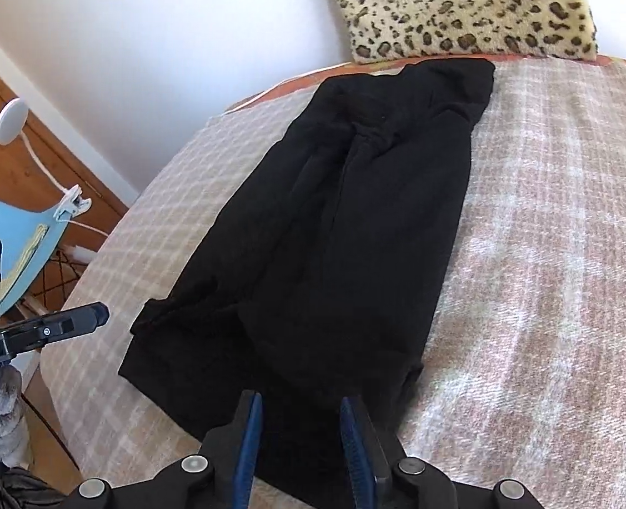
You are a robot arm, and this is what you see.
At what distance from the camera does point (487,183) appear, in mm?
~201 mm
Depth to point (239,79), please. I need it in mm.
~747 mm
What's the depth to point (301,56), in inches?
~24.7 in
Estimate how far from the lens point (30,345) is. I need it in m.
~0.162 m
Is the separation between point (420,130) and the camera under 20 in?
Yes
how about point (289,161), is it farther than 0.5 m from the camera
No
